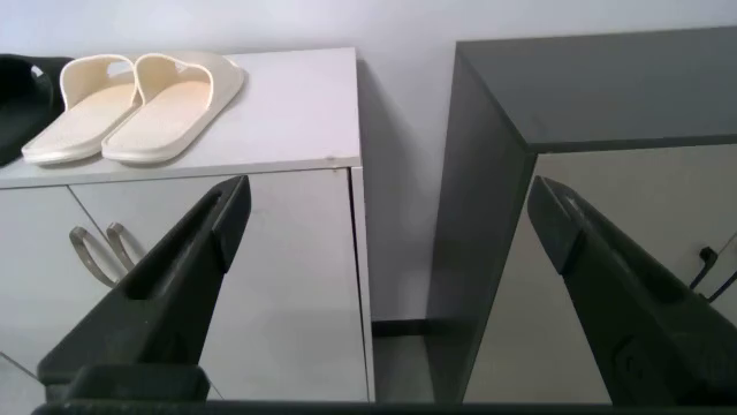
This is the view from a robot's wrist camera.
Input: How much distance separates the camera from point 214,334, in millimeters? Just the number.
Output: 468
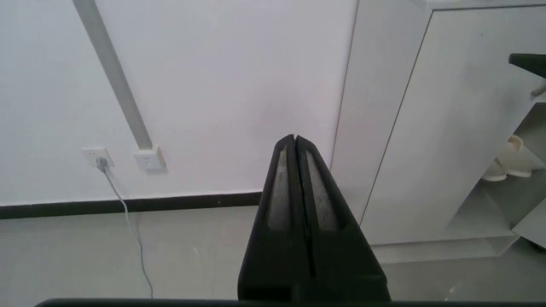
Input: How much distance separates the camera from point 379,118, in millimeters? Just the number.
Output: 468
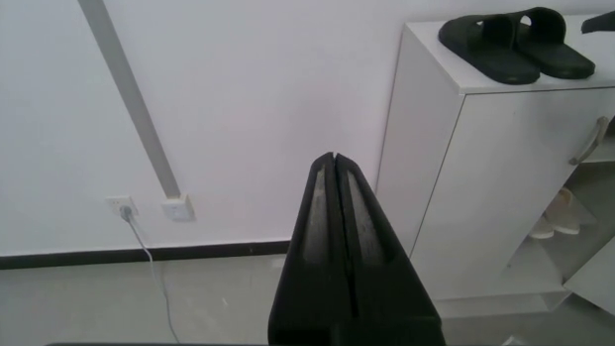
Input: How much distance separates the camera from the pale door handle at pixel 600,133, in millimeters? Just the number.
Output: 422
